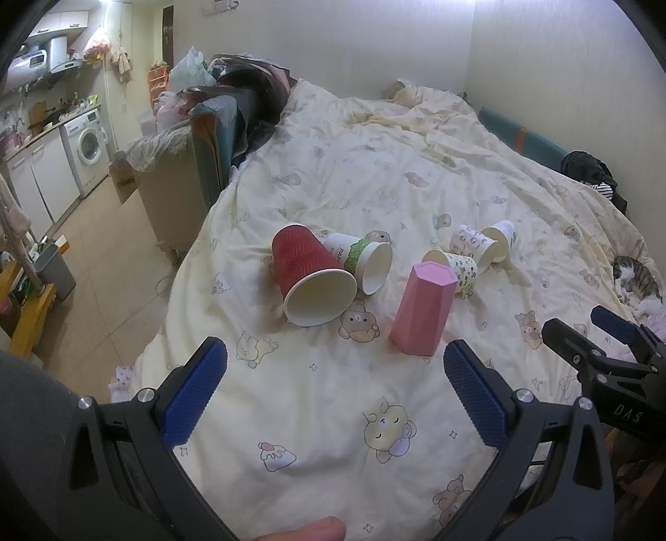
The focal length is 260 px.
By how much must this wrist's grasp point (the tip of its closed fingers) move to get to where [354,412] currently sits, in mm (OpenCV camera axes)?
(19, 97, 75)

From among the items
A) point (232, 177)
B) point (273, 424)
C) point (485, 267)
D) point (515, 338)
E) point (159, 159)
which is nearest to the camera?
point (273, 424)

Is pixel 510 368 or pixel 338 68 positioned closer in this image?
pixel 510 368

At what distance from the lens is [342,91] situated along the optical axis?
55.31 inches

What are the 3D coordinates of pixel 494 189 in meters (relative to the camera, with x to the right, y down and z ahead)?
(0.478, -0.233, 0.636)

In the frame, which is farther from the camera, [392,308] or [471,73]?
[471,73]

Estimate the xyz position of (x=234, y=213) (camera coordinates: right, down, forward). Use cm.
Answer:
(-16.2, -8.7, 38.5)

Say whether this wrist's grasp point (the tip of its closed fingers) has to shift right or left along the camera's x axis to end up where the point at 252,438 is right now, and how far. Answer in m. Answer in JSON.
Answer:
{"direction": "left", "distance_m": 0.065}

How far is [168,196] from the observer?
0.75 meters

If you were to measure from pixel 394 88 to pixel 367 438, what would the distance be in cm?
182.8

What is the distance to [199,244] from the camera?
15.07 inches

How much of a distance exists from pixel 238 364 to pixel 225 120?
1.714 ft

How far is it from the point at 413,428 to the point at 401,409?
0.085 feet

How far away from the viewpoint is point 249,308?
0.29 m

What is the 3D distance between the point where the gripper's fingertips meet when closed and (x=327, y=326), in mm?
172

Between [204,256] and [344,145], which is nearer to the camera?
[204,256]

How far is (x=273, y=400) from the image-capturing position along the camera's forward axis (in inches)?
8.02

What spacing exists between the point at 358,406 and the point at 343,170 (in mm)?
532

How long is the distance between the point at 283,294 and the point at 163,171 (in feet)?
2.42

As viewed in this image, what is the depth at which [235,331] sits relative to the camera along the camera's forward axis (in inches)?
10.07

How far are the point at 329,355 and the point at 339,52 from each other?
5.697 feet

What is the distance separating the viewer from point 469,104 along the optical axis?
138.7cm

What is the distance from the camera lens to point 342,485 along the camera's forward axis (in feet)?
0.51

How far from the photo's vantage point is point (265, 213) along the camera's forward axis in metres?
0.41

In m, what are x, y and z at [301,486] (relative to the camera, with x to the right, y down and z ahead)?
(-0.025, 0.170, 0.143)

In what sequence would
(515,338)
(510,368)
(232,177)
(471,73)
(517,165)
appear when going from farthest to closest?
1. (471,73)
2. (517,165)
3. (232,177)
4. (515,338)
5. (510,368)

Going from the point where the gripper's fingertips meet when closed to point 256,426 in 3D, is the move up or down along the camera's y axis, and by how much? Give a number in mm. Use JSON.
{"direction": "down", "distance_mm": 96}
